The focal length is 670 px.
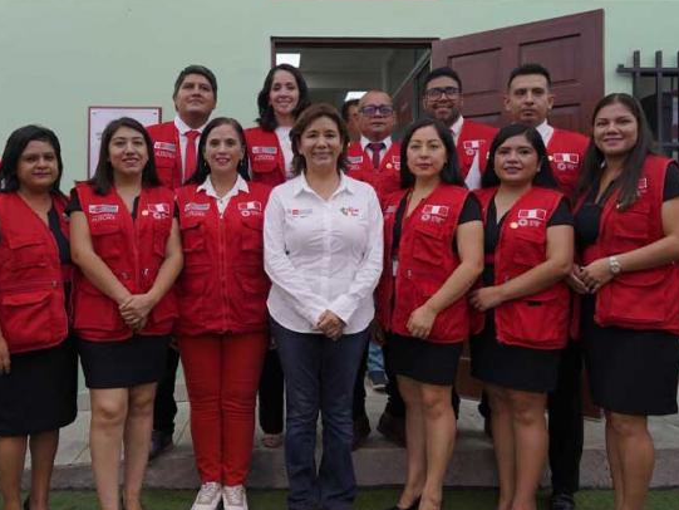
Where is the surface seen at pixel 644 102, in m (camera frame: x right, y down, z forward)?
(2.33, -1.17, 5.30)

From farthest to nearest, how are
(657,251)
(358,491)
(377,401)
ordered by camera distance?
(377,401), (358,491), (657,251)

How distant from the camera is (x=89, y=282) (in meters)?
2.74

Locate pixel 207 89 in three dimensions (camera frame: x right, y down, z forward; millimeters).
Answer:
(-699, -875, 3492)

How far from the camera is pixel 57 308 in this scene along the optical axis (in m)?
2.64

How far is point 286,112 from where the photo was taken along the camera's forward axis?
3.53 meters

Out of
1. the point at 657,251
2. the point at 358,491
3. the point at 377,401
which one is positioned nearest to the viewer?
the point at 657,251

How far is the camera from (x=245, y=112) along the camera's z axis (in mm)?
5013

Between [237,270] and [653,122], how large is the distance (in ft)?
12.3

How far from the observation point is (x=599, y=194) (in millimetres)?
2931

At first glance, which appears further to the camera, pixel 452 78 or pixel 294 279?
pixel 452 78

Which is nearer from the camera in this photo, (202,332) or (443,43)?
(202,332)

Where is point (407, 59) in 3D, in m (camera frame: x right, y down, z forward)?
(0.72, -2.11, 7.26)

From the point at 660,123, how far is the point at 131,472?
444 centimetres

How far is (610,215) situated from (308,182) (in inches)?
49.8

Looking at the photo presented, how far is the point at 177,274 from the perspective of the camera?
287cm

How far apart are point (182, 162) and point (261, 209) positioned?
0.74 m

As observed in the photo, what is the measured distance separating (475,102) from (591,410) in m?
2.20

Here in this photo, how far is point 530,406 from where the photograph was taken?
289cm

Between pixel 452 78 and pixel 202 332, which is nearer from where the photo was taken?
pixel 202 332

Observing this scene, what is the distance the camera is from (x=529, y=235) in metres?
2.82

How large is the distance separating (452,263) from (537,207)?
0.42m

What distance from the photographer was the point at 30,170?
2.69 m
